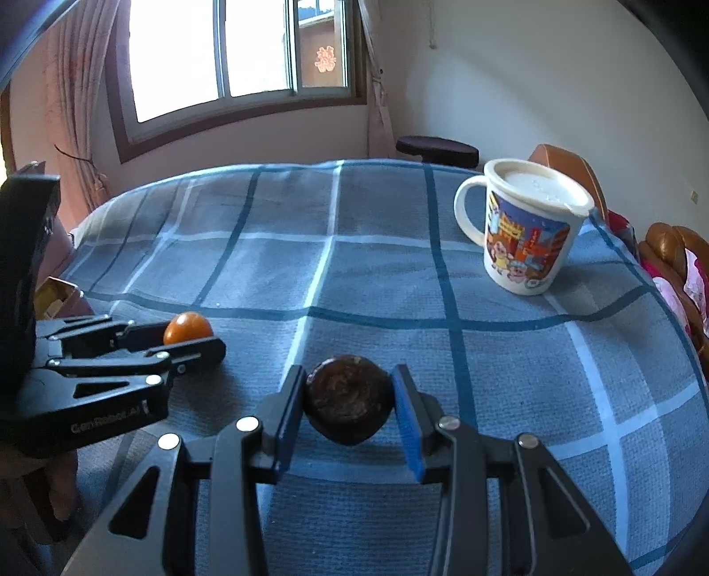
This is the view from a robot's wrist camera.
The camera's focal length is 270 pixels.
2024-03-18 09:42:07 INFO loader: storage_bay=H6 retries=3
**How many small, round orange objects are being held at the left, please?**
Just one

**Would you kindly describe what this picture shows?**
A black gripper holds a dark brown round object above a blue checked cloth, with a small orange fruit-like object in another gripper on the left, a lidded white cup on the right and a window behind.

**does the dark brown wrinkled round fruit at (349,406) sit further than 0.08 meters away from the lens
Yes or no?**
Yes

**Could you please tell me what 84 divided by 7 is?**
It is 12

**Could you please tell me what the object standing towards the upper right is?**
It is a white cup with a handle, a lid and a colourful cartoon picture on its side.

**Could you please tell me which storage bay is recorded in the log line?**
The storage bay recorded is H6.

